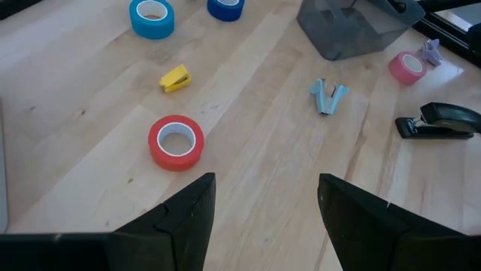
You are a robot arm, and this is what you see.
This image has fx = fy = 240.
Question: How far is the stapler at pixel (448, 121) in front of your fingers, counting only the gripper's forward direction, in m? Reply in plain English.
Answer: Ignoring sideways offset, the stapler at pixel (448, 121) is ahead of the fingertips along the tool axis by 0.255 m.

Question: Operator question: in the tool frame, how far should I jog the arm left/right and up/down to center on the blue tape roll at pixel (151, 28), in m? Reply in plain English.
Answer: The in-plane displacement from the gripper axis to the blue tape roll at pixel (151, 28) amounts to 0.140 m to the left and 0.084 m up.

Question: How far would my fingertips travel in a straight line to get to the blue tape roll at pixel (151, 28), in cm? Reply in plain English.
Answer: Measured from the fingertips, the blue tape roll at pixel (151, 28) is 32.3 cm away.

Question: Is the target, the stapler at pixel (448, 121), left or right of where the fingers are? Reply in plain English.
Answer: From the hand's current position, the stapler at pixel (448, 121) is to the right.

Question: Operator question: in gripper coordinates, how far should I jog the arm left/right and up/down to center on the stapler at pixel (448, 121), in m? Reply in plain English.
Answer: Aligning the claw with the stapler at pixel (448, 121) in the gripper's frame takes 0.300 m to the right and 0.045 m down.

